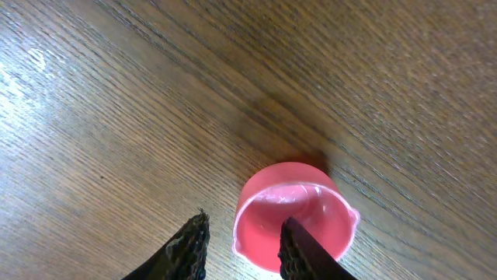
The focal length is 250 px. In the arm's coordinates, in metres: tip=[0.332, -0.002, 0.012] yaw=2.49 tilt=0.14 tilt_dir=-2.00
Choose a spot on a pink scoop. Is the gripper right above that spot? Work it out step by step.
Pink scoop: pixel (292, 197)
Going straight down, the gripper lands at: (248, 200)
Gap right in the picture ≈ 0.019 m
Gap up in the picture ≈ 0.001 m
Picture right, in the arm's axes = (cos(yaw), sin(yaw)) = (cos(2.49), sin(2.49)) = (-0.795, 0.606)
Picture up, in the arm's axes = (-sin(yaw), cos(yaw)) = (-0.606, -0.795)
Move = gap right × picture right + gap up × picture up = 0.019 × (-0.795, 0.606) + 0.001 × (-0.606, -0.795) = (-0.016, 0.011) m
Goal = tip + move = (0.332, -0.002) + (-0.016, 0.011) = (0.316, 0.009) m
Length of the move = √((-0.016)² + 0.011²) = 0.019 m
Lined up (within 0.02 m)? 0.019 < 0.02, so yes
